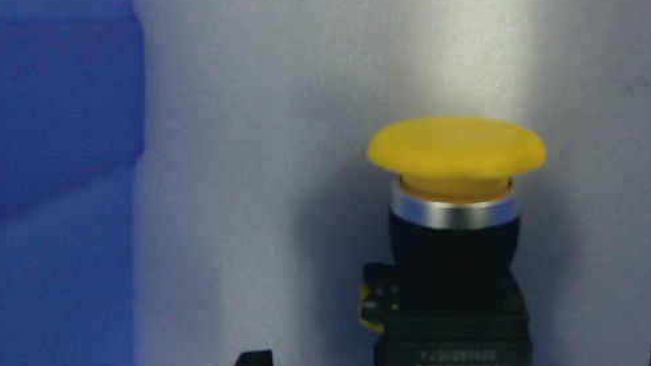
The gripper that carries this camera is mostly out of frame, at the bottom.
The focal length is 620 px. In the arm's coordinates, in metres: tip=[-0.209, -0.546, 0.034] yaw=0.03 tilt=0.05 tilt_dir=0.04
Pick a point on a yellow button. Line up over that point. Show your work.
Yellow button: at (455, 260)
Spot straight below the gripper: (458, 362)
Gap right in the picture ~ -0.003 m
Gap up in the picture ~ 0.035 m
Picture right, in the arm's axes = (cos(yaw), sin(yaw)) = (cos(0.03), sin(0.03)) = (1.000, 0.030)
Picture up, in the arm's axes = (-sin(yaw), cos(yaw)) = (-0.030, 1.000)
Move = gap right * picture right + gap up * picture up = -0.003 * (1.000, 0.030) + 0.035 * (-0.030, 1.000) = (-0.004, 0.035) m
Goal = tip + move = (-0.209, -0.546) + (-0.004, 0.035) = (-0.213, -0.511) m
Distance to move = sqrt((-0.004)**2 + 0.035**2) = 0.035 m
Lined up before moving (within 0.02 m)? 0.035 >= 0.02, so no
